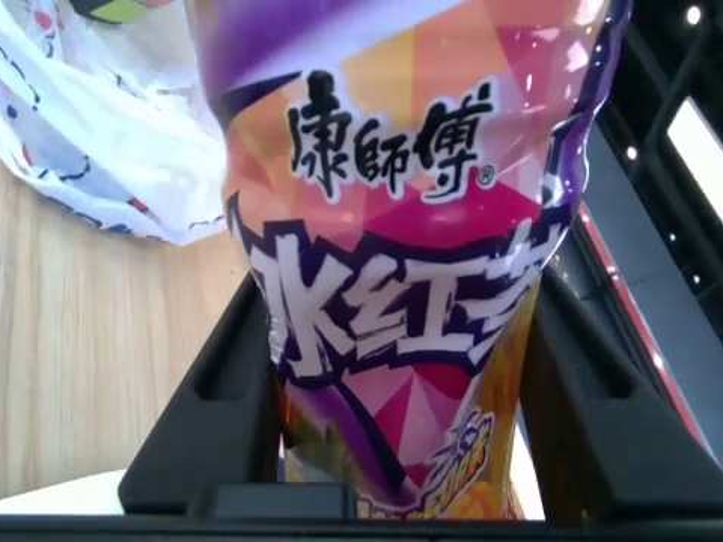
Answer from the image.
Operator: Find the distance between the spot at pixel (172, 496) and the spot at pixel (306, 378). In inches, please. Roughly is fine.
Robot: About 1 in.
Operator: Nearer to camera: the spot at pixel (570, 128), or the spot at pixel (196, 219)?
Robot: The spot at pixel (570, 128).
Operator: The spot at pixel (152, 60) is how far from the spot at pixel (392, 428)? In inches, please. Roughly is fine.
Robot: About 15 in.
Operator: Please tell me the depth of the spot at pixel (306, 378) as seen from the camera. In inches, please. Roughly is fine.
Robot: About 3 in.
